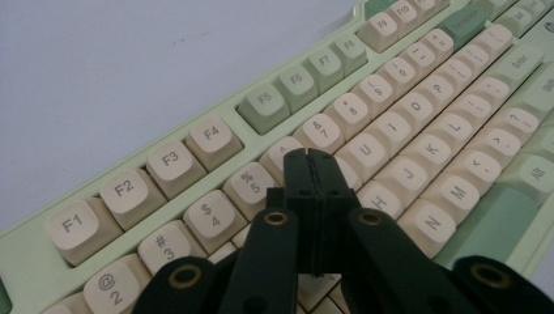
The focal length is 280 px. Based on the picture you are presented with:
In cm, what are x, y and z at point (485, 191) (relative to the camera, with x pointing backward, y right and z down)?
(-11.9, 8.8, 1.5)

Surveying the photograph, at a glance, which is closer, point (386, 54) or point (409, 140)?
point (409, 140)

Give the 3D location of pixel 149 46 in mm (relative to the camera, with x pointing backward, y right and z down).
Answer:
(-198, -90, -78)

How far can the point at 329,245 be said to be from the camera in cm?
7.7

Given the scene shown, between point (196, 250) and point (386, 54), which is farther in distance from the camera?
point (386, 54)

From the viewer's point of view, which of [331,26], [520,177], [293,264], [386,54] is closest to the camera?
[293,264]

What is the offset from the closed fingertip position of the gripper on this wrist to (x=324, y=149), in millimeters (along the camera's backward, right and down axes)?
(-7, 11, -11)

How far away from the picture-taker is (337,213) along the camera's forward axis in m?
0.08

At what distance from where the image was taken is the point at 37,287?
0.311 ft

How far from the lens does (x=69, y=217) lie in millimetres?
97

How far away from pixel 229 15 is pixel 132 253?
0.19 m

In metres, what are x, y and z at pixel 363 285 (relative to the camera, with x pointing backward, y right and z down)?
(-0.064, 0.020, 0.029)

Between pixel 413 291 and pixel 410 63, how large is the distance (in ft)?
0.43

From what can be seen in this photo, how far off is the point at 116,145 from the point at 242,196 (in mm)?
94

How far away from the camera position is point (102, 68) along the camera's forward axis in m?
0.19

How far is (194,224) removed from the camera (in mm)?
100

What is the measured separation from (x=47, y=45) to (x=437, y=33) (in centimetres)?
25.3

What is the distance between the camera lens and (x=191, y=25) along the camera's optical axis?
211mm

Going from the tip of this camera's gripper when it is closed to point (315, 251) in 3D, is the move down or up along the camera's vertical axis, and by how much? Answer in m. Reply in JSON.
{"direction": "down", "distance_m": 0.018}

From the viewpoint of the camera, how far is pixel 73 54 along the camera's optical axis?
193 mm

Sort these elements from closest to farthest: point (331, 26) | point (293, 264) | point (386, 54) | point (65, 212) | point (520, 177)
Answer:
point (293, 264) → point (65, 212) → point (520, 177) → point (386, 54) → point (331, 26)

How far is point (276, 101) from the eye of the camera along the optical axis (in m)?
0.13

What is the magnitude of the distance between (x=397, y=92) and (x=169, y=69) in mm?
142

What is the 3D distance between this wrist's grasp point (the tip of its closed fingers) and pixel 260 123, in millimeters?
31

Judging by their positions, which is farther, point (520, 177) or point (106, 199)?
point (520, 177)

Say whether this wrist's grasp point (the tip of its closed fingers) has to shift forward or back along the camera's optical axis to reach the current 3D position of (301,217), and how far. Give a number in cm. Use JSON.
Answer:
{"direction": "back", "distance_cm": 3.7}

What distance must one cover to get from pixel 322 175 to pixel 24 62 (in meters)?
0.22
